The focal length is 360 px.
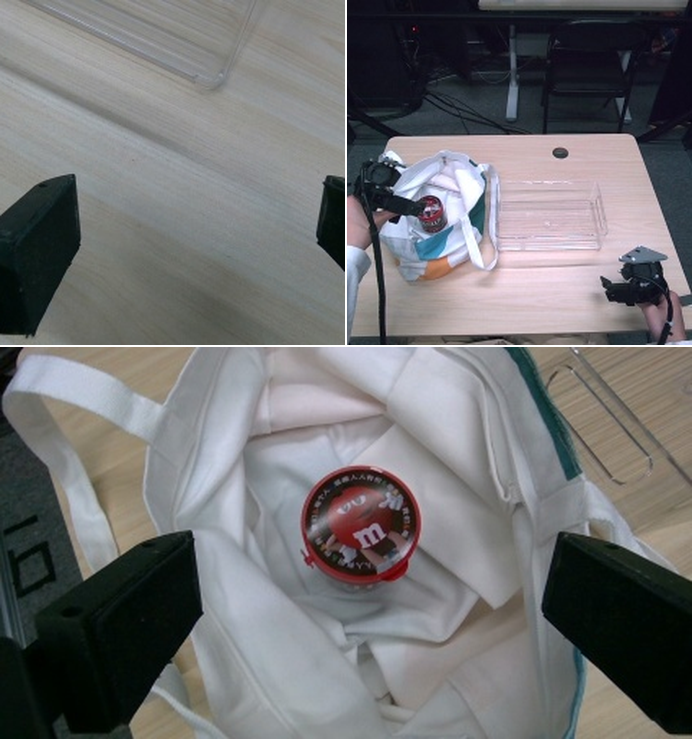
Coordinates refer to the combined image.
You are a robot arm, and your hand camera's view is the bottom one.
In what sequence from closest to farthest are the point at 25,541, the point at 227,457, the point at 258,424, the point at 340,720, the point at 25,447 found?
the point at 340,720 → the point at 227,457 → the point at 258,424 → the point at 25,541 → the point at 25,447

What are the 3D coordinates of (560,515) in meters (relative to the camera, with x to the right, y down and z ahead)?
(0.104, -0.013, 0.171)

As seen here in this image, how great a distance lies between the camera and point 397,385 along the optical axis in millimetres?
245

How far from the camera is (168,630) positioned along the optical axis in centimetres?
7.8

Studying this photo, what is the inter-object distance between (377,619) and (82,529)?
24.2 cm

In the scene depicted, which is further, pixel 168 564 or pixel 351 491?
pixel 351 491

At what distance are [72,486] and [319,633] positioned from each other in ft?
0.798

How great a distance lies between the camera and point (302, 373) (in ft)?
0.928

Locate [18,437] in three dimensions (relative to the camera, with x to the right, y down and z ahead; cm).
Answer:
(-99.5, -32.1, 107.0)

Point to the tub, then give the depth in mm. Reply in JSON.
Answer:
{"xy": [363, 526], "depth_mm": 186}

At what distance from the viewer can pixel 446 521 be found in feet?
0.830

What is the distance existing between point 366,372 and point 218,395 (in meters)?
0.104

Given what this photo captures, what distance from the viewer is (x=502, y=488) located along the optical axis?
0.684 ft

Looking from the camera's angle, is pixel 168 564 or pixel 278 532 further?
pixel 278 532

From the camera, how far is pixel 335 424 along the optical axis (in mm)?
281

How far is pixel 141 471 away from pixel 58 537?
0.929m

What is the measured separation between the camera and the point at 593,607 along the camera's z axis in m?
0.079

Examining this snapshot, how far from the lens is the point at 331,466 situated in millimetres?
274
